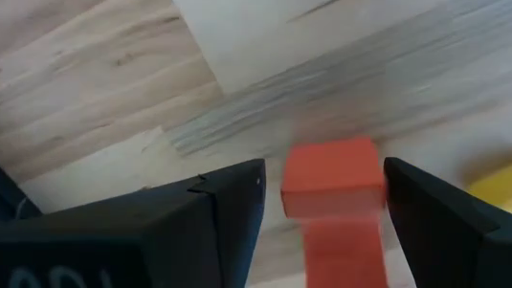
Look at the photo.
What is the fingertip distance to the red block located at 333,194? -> Approx. 2.2 centimeters
